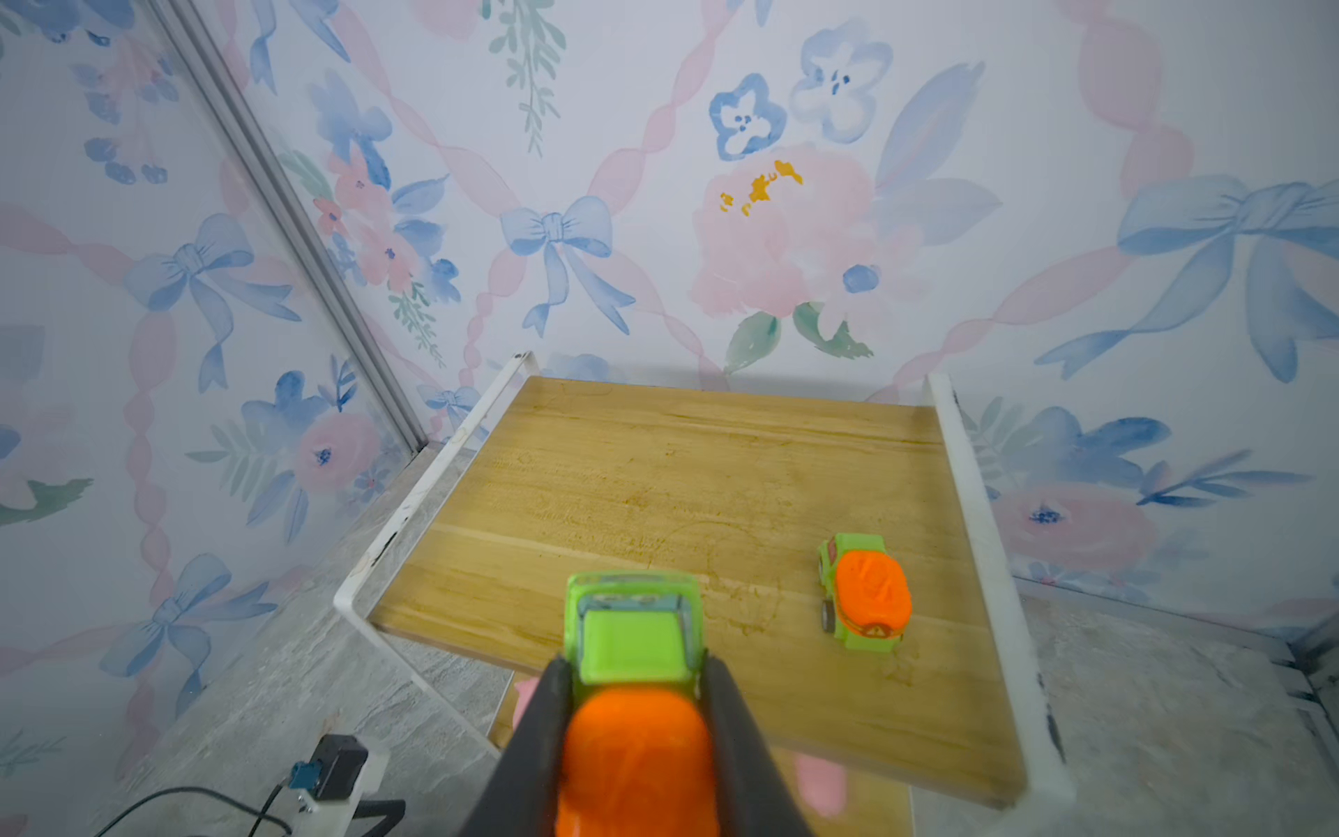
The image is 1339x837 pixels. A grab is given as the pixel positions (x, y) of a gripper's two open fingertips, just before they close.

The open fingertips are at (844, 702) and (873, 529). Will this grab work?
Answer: Yes

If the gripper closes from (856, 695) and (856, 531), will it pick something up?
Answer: Yes

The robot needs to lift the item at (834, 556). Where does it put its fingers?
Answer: [[798, 610], [918, 608]]

